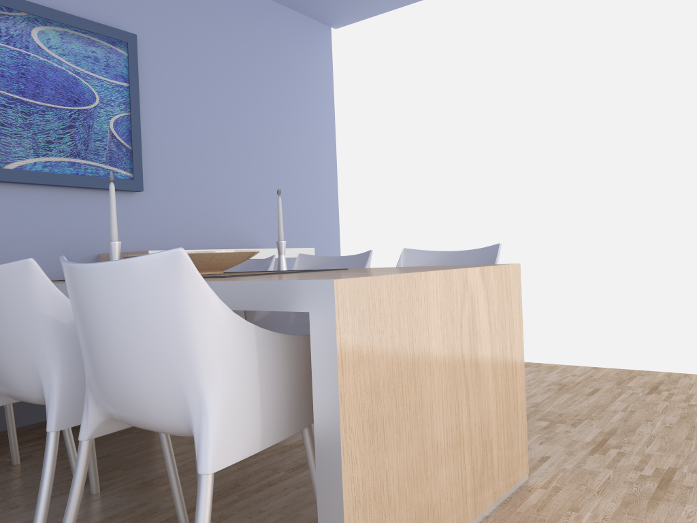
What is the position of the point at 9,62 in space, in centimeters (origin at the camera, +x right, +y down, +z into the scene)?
(-163, -96, 291)

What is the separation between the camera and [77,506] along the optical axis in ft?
4.52

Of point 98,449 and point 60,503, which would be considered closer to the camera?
point 60,503

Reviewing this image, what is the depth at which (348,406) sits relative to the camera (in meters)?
1.23

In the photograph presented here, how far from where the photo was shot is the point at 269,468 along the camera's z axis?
2214mm

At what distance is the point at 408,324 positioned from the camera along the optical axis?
4.68 ft

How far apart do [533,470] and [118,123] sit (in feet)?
9.01

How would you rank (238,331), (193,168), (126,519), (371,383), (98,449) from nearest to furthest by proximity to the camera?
(238,331), (371,383), (126,519), (98,449), (193,168)

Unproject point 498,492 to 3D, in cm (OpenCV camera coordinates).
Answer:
(45, 69, 181)

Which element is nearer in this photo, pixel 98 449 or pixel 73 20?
pixel 98 449

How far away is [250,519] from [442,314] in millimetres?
849

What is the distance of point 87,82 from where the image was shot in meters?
3.22

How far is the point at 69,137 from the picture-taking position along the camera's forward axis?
313cm

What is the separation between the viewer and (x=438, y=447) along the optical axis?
153 centimetres

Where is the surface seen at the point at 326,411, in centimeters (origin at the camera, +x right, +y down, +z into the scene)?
(-4, 31, 123)

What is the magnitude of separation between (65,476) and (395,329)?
61.4 inches

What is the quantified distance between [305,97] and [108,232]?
2060 mm

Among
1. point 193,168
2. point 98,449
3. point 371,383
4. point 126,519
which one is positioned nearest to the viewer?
point 371,383

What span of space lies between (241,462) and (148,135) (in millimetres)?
2143

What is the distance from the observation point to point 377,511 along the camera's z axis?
1.30 meters

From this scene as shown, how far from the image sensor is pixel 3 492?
2092 mm

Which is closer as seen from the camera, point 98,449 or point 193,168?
point 98,449

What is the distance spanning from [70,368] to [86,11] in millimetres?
2526
